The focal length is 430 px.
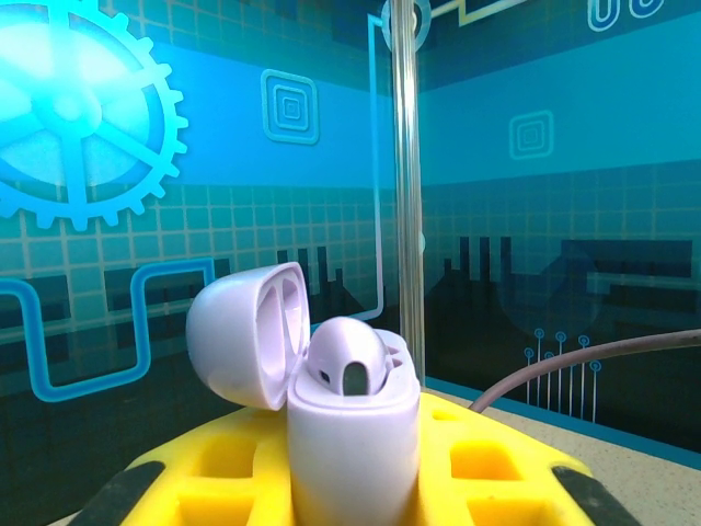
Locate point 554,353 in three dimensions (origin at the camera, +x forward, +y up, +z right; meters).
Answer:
(0.733, -0.157, 0.353)

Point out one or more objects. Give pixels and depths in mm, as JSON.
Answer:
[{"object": "lilac charging case", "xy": [353, 449], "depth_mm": 60}]

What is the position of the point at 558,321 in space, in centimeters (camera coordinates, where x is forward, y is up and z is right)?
(72.3, -10.1, 35.4)

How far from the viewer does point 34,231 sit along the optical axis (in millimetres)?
486

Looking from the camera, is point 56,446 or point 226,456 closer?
point 226,456

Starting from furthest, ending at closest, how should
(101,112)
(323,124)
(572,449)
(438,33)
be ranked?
(438,33)
(323,124)
(572,449)
(101,112)

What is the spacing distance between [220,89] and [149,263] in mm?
279

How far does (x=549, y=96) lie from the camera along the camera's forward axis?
0.694 meters

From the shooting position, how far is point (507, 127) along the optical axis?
751 millimetres

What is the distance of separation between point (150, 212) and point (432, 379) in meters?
0.653

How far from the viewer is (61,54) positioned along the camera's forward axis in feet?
1.638

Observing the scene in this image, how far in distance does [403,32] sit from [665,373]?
76.2 centimetres

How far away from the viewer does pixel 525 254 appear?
2.472 ft

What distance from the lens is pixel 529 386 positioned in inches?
30.31

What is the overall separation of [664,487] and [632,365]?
18.3 centimetres

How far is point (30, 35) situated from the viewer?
0.478 meters

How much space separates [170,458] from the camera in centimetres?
6.6

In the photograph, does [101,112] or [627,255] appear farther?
[627,255]
